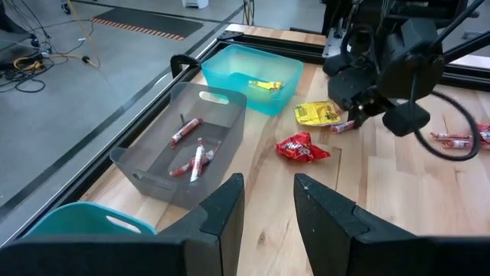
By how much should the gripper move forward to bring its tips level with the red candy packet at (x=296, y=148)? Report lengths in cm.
27.9

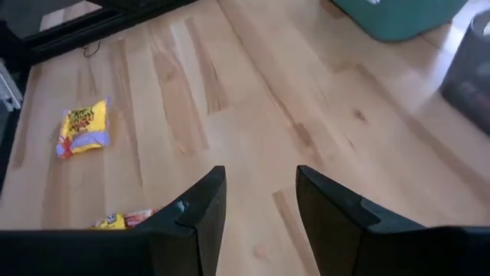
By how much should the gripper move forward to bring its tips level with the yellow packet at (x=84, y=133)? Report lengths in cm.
21.1

